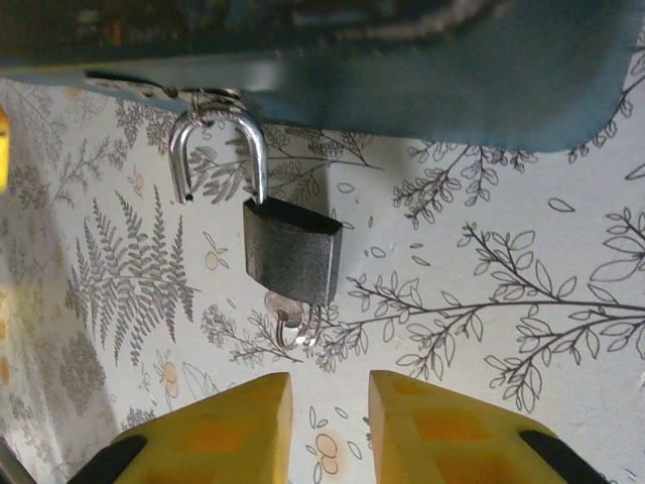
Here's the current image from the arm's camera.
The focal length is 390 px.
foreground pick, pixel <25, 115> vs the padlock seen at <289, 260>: The padlock seen at <289, 260>
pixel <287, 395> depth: 3.4 inches
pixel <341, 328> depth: 5.1 inches
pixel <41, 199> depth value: 11.9 inches
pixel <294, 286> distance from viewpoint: 4.8 inches
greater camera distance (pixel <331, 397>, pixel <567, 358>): Pixel <331, 397>
